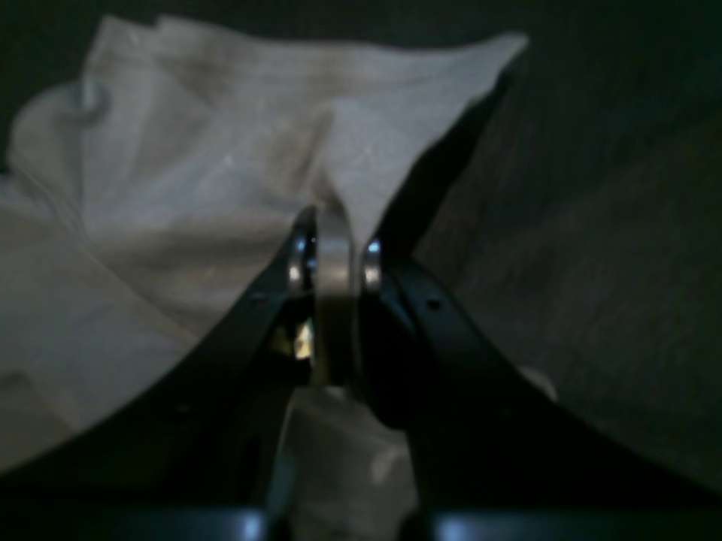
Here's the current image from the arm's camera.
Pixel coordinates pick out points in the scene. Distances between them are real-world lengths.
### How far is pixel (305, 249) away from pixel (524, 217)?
103 mm.

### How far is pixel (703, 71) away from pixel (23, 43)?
301 mm.

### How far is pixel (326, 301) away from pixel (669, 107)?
158 mm.

